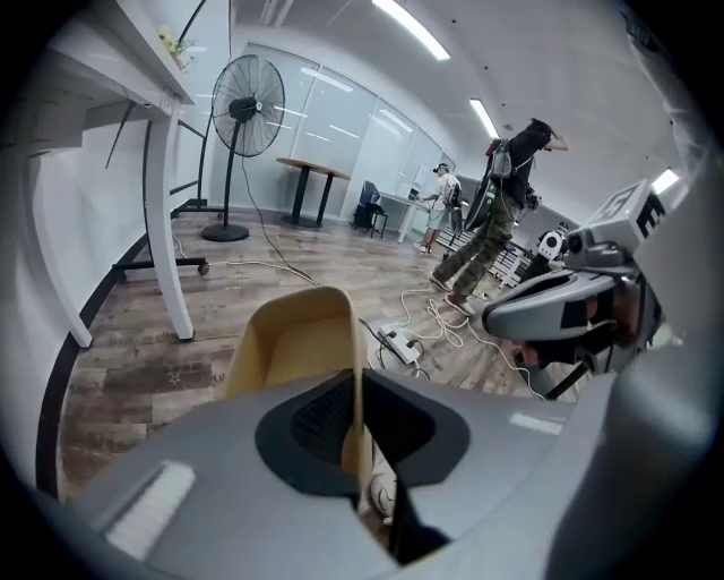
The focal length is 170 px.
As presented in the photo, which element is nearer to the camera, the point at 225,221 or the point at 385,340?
the point at 385,340

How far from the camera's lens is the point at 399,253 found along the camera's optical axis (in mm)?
2349

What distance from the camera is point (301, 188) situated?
194.8 centimetres

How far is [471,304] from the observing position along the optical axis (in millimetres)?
1568

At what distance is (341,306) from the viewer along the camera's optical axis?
15.0 cm

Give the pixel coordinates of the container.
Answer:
(296, 340)

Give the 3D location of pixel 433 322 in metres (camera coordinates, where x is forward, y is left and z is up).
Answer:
(1.079, -0.521, -0.249)

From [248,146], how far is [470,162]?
5.48 meters

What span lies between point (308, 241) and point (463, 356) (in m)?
1.60

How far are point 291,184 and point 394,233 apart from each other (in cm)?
230.4

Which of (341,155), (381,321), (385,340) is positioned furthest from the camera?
(341,155)

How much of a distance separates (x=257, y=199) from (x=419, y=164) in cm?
348.3

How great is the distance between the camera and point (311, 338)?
0.523 ft

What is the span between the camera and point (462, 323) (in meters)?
1.19

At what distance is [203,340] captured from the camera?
1.603 ft

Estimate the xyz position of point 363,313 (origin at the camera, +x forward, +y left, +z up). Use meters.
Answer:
(0.944, -0.039, -0.156)

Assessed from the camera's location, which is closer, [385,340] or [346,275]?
[385,340]

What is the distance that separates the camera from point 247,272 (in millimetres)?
915
